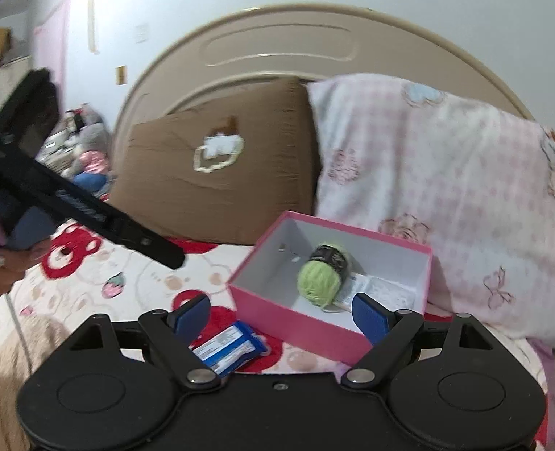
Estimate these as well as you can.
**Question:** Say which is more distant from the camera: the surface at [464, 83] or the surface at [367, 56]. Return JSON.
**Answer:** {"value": "surface at [367, 56]"}

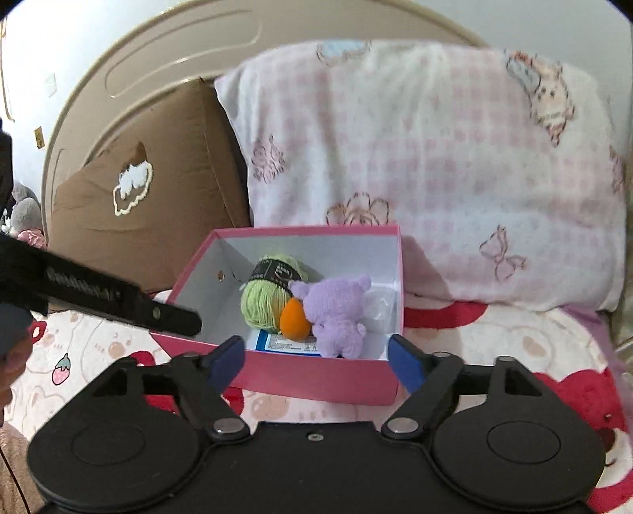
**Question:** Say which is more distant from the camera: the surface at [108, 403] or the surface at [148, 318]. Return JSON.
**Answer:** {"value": "surface at [148, 318]"}

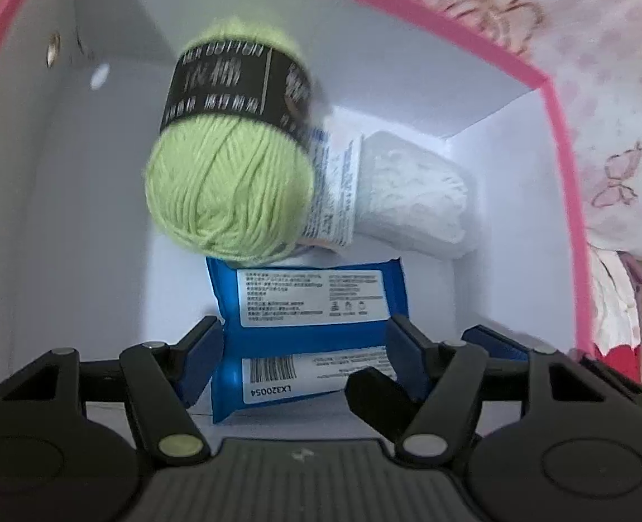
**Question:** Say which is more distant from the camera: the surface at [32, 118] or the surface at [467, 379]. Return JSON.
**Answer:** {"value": "surface at [32, 118]"}

